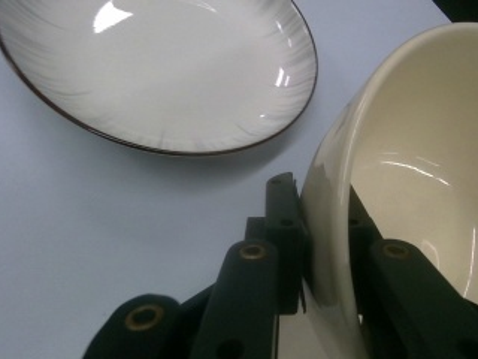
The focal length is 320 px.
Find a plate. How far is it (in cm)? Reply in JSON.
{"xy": [181, 77], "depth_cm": 20.8}
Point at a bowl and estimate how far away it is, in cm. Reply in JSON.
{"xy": [456, 144], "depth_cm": 12.4}
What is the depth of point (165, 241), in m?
0.17
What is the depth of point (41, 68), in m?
0.16
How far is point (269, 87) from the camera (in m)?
0.23
